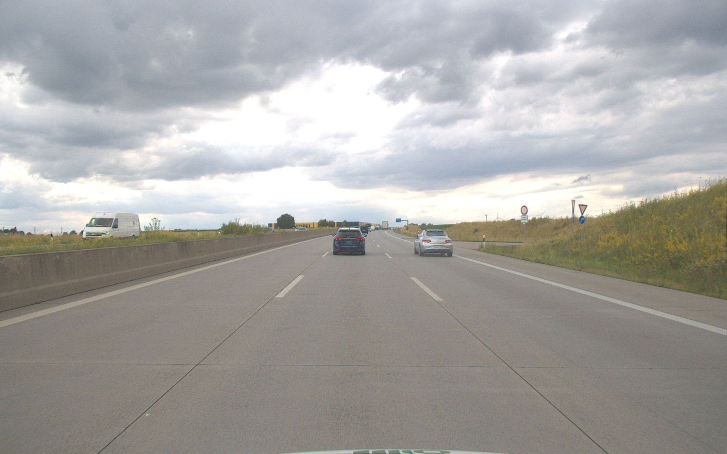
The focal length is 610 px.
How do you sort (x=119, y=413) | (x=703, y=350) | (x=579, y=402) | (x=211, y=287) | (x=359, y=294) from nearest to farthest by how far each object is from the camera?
(x=119, y=413) → (x=579, y=402) → (x=703, y=350) → (x=359, y=294) → (x=211, y=287)

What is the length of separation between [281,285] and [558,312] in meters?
7.45

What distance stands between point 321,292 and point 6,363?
819cm

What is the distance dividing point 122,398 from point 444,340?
14.6 feet

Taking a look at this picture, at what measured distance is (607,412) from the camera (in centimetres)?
518

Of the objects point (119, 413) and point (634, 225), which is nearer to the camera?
point (119, 413)

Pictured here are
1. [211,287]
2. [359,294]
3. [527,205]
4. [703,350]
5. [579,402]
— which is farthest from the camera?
[527,205]

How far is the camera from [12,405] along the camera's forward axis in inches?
206

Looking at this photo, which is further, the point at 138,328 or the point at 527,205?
the point at 527,205

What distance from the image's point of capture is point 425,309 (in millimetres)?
11636

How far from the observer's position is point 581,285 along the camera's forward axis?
17.0 metres

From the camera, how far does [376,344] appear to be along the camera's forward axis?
812 cm

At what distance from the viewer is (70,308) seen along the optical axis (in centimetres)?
1127

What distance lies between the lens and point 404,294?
14246mm

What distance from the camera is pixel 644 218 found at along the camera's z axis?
31.9 metres

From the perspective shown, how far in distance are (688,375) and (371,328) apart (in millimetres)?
4357

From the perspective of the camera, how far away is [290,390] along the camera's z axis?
5789mm

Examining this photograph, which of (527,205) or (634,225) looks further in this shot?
(527,205)

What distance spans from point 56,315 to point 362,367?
640 centimetres

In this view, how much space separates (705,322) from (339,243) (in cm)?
2229

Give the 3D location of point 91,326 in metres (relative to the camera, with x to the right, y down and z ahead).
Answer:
(-4.26, 1.51, 9.35)

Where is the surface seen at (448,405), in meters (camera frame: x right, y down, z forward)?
(0.69, 1.52, 5.35)

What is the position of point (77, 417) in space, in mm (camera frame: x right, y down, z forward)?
(-2337, 1481, 4891)
